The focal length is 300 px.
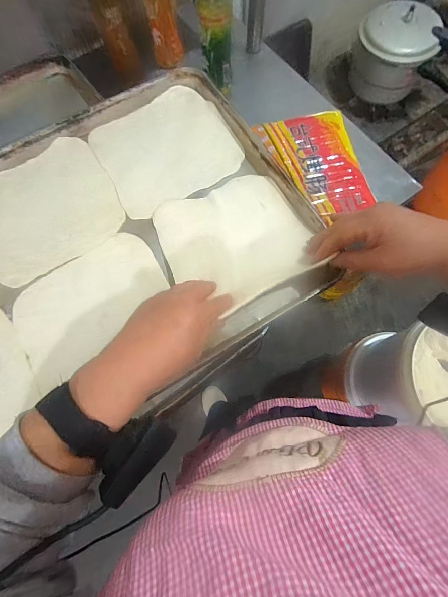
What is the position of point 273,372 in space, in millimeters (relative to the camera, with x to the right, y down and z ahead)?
(222, 333, 1335)

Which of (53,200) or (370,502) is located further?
(53,200)

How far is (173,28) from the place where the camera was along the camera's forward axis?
2.200 ft

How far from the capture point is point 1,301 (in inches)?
14.91

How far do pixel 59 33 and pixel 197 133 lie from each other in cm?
61.5

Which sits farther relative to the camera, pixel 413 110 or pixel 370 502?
pixel 413 110

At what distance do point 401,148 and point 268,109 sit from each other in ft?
2.345

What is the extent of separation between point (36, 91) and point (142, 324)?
53.2cm

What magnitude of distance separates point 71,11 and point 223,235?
30.68 inches

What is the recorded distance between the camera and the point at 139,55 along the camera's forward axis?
0.710 meters

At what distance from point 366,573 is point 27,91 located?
0.748 meters

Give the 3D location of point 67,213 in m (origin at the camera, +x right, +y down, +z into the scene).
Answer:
(-0.220, -0.119, 0.417)

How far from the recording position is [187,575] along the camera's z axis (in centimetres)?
17.0

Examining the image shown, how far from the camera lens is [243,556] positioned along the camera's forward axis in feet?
0.538

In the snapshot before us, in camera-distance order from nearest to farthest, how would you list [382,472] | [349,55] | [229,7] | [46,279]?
[382,472]
[46,279]
[229,7]
[349,55]

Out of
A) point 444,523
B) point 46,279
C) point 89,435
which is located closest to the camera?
point 444,523

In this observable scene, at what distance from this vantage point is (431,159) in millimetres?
1232

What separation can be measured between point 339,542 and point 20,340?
14.88 inches

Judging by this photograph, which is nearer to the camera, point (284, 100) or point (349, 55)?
point (284, 100)

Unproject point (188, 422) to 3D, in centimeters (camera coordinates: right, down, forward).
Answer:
(-13.7, 47.7, 115.1)

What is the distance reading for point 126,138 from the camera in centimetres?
44.4

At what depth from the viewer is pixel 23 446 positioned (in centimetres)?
21.6

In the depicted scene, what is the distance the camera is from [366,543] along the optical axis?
0.166m
